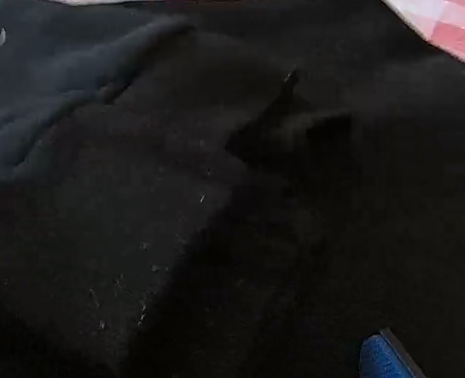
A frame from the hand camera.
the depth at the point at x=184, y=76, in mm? Roughly 170 mm from the viewpoint.
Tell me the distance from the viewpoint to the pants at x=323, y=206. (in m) Its depth is about 0.158 m.
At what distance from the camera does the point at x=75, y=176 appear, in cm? It's 12.7 cm away.
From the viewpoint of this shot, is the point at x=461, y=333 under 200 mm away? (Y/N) Y
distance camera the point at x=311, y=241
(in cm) About 14.5 cm.
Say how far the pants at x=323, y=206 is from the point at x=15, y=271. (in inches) roughly 4.1 in
